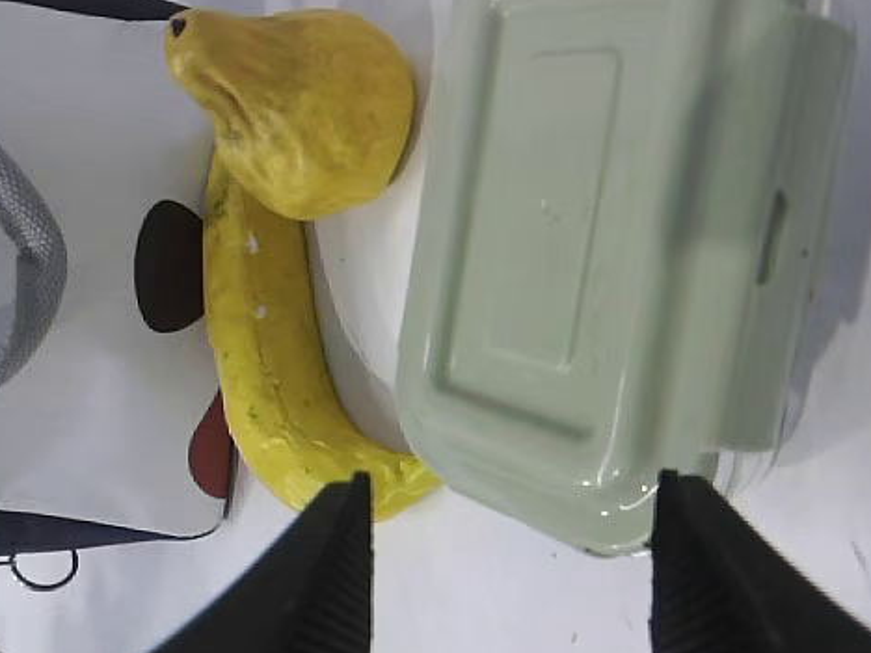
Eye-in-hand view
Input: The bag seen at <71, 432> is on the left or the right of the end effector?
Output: left
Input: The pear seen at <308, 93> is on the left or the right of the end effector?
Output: left
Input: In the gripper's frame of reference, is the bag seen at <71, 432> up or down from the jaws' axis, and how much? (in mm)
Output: 106 down
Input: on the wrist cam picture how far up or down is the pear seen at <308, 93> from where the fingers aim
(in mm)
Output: 24 up
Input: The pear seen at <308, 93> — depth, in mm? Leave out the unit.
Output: 299
